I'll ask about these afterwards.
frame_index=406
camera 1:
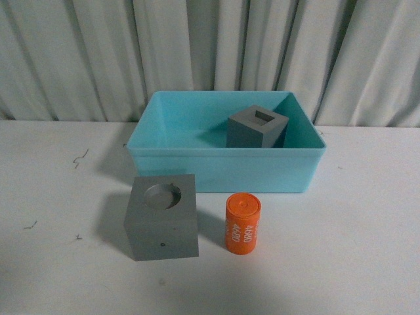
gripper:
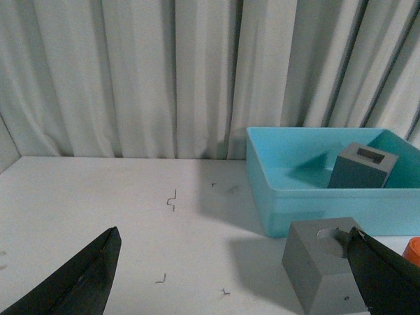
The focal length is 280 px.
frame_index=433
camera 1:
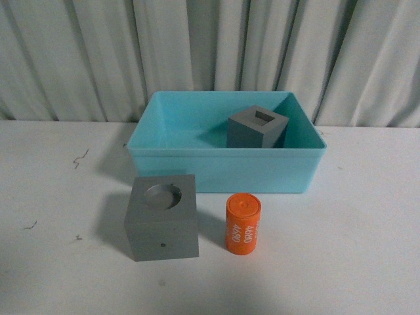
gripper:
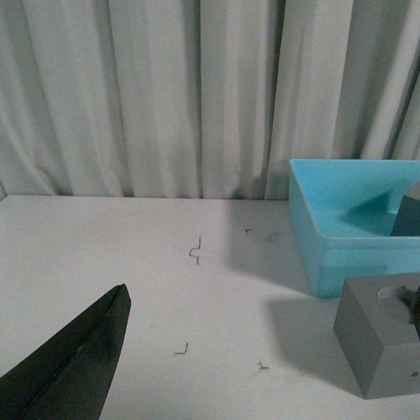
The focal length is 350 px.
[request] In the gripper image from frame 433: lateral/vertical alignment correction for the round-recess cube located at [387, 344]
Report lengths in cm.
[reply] Right by 12.5 cm, then down by 17.6 cm.
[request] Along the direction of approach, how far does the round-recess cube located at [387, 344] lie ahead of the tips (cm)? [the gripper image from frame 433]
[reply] Approx. 12.5 cm.
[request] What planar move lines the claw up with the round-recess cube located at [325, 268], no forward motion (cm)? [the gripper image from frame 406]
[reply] Right by 12.7 cm, then down by 17.6 cm.
